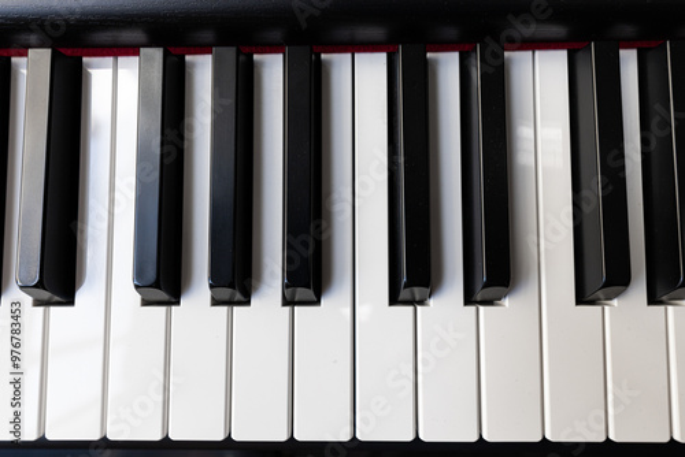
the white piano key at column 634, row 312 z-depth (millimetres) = 369
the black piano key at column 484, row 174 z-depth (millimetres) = 361
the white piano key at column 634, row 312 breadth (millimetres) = 23
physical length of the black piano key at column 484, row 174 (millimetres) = 95
